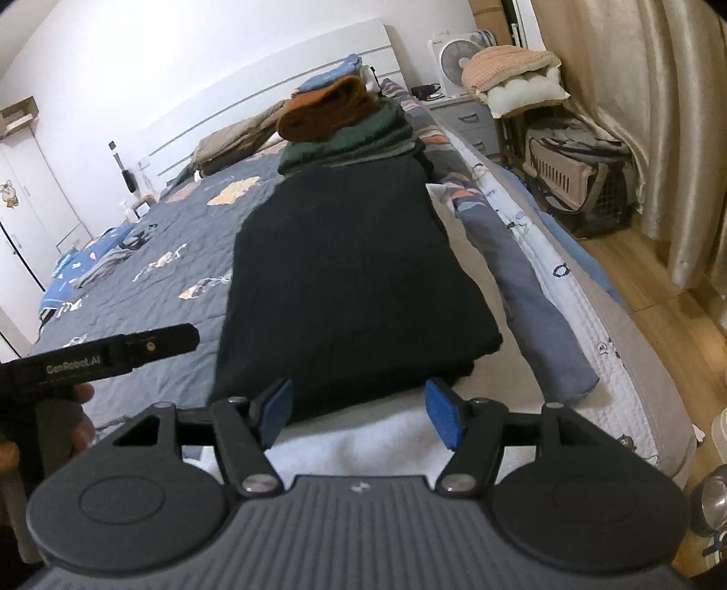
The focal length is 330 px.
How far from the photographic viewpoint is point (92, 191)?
6.515 feet

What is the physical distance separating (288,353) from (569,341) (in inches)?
9.32

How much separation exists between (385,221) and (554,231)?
0.898 ft

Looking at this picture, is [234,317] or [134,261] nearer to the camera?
[234,317]

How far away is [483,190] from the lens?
0.568m

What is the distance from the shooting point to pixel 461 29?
1328 mm

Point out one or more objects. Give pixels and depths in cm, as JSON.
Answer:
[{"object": "blue quilt", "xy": [150, 282], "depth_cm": 59.9}, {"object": "pet carrier", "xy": [573, 173], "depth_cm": 87.0}, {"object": "rolled grey-blue cloth", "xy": [527, 291], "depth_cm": 31.4}]

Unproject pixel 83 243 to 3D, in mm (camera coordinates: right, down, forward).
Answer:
(-2336, -512, 2124)

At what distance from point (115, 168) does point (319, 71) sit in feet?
5.455

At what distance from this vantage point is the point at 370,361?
8.78 inches

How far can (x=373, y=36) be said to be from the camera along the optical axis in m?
1.372

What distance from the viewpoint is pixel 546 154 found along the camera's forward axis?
980 millimetres

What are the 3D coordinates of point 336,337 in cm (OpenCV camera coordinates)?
(-1.6, 2.3, 23.6)

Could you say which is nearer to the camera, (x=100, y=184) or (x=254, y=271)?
(x=254, y=271)

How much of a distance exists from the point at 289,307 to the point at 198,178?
5.318ft

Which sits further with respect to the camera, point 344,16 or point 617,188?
point 344,16

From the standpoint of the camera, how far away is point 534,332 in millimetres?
276

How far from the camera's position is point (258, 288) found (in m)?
0.305
